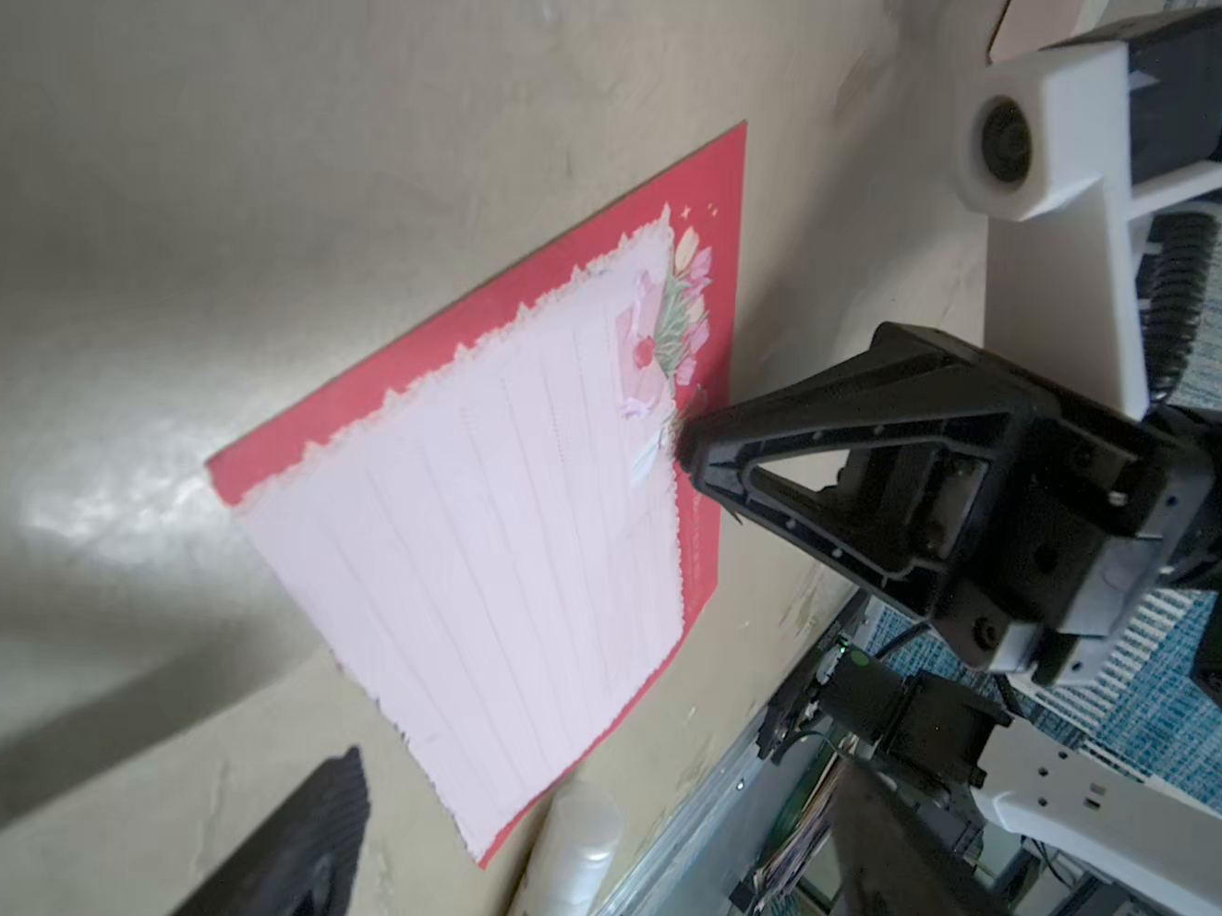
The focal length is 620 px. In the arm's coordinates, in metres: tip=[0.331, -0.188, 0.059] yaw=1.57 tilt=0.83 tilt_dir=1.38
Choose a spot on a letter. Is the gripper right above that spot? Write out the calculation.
Letter: at (513, 529)
Where the gripper would land: (409, 618)
Error right in the image ≈ 0.026 m
Error up in the image ≈ 0.005 m
Image right, in the arm's axes = (cos(yaw), sin(yaw)) = (cos(1.57), sin(1.57)) = (0.001, 1.000)
Image up, in the arm's axes = (-sin(yaw), cos(yaw)) = (-1.000, 0.001)
Move = error right × image right + error up × image up = 0.026 × (0.001, 1.000) + 0.005 × (-1.000, 0.001) = (-0.005, 0.026) m
Goal = tip + move = (0.331, -0.188) + (-0.005, 0.026) = (0.326, -0.162) m
Distance to move = √((-0.005)² + 0.026²) = 0.026 m
Lined up (within 0.02 m)? 0.026 ≥ 0.02, so no
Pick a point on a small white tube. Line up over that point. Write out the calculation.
Small white tube: at (559, 882)
Where the gripper would land: (409, 618)
Error right in the image ≈ 0.026 m
Error up in the image ≈ -0.138 m
Image right, in the arm's axes = (cos(yaw), sin(yaw)) = (cos(1.57), sin(1.57)) = (0.001, 1.000)
Image up, in the arm's axes = (-sin(yaw), cos(yaw)) = (-1.000, 0.001)
Move = error right × image right + error up × image up = 0.026 × (0.001, 1.000) + (-0.138) × (-1.000, 0.001) = (0.138, 0.026) m
Goal = tip + move = (0.331, -0.188) + (0.138, 0.026) = (0.469, -0.162) m
Distance to move = √(0.138² + 0.026²) = 0.140 m
Lined up before moving (within 0.02 m)? 0.140 ≥ 0.02, so no
